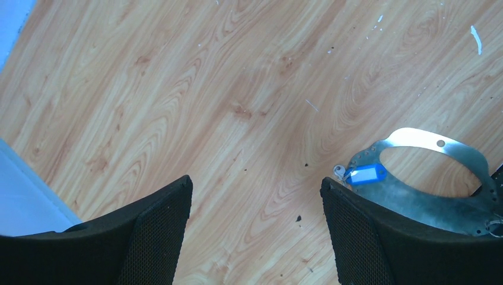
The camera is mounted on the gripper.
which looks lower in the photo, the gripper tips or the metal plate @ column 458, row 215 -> the metal plate @ column 458, row 215
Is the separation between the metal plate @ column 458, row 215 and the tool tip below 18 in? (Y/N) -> Y
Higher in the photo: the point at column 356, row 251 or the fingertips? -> the fingertips
